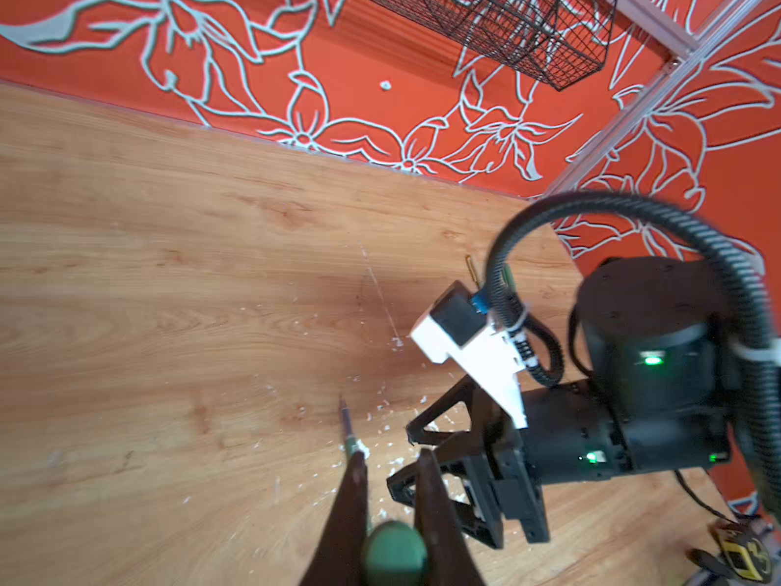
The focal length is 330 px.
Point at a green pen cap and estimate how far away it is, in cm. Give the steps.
Pixel: (395, 550)
Opposite edges: (363, 552), (427, 552)
Size in the image = 427 - 363 = 64 px
Real size ~ 1.2 cm
Depth = focal length * real size / size in the image = 330 * 1.2 / 64 = 6.2 cm
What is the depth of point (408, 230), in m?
0.603
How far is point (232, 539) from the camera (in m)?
0.277
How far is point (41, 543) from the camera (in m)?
0.235
